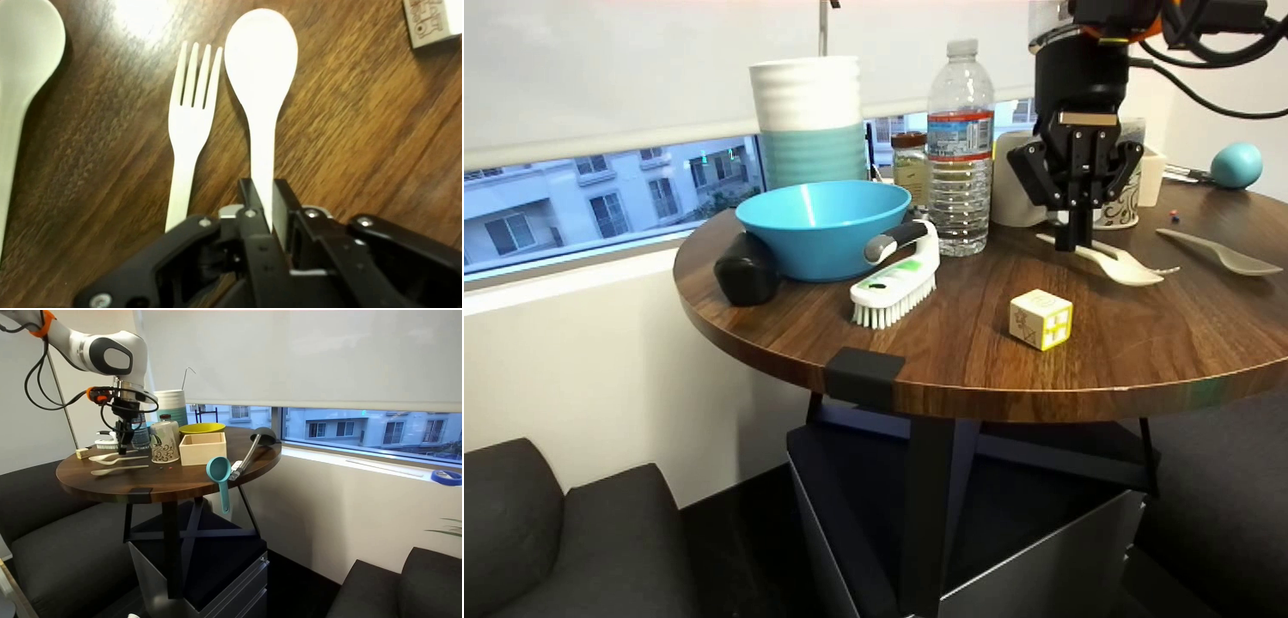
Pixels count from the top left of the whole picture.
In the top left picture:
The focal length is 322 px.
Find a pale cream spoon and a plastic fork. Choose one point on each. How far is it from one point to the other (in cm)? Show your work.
Pale cream spoon: at (261, 56), depth ≈ 17.0 cm
Plastic fork: at (191, 127), depth ≈ 17.7 cm
Gap in the image plane ≈ 5.2 cm
Depth gap = 17.7 - 17.0 = 0.7 cm
Total distance = √(gap in the image plane² + depth gap²) = √(5.2² + 0.7²) = 5.2 cm
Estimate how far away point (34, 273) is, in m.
0.178
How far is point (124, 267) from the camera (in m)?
0.095
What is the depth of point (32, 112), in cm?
17.2
